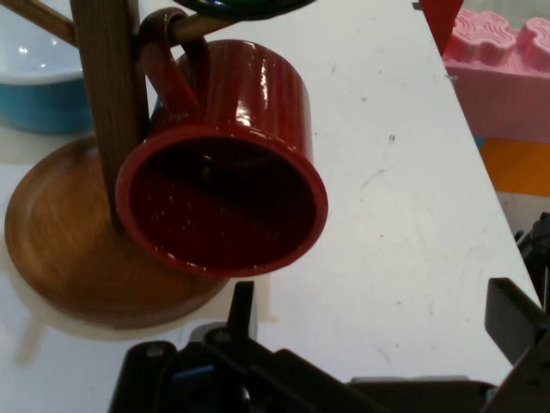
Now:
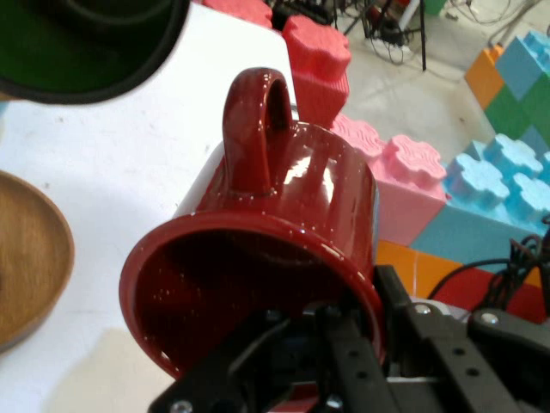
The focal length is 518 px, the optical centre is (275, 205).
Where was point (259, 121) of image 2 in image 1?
moved
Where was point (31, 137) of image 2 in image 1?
hidden
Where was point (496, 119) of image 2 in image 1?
out of view
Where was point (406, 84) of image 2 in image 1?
out of view
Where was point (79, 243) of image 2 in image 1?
hidden
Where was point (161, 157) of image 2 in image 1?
hidden
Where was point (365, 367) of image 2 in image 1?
on the gripper
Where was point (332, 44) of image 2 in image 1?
out of view
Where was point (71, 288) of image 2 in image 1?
hidden
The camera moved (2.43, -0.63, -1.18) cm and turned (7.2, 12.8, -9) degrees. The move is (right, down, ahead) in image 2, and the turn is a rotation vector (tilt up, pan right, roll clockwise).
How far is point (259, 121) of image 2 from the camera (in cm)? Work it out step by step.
Match in image 1: it moved, so can't triangulate
Depth by eye ≈ 14.1 cm
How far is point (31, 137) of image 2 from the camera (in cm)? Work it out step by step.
Match in image 1: hidden, so can't triangulate
Depth by eye ≈ 43.8 cm
